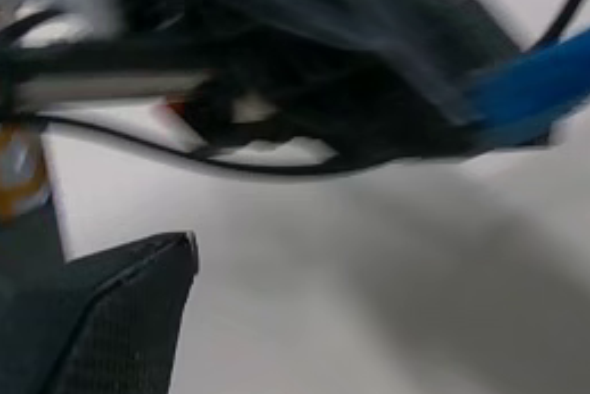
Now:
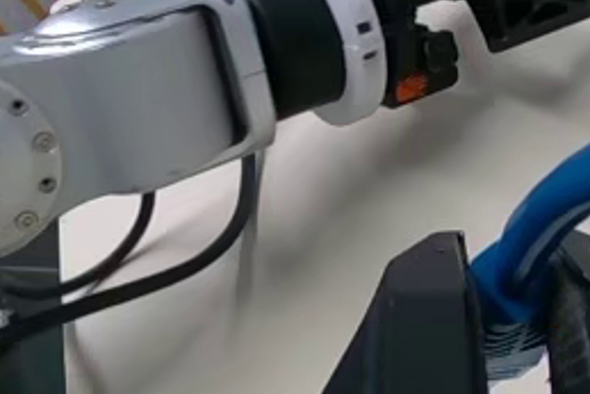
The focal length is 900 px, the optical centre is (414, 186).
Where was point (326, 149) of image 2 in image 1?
hidden
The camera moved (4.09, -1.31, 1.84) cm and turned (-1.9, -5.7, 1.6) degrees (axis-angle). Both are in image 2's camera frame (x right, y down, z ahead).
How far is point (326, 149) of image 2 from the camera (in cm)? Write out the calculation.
Same point in image 1: hidden, so can't triangulate
Depth ≈ 33.9 cm
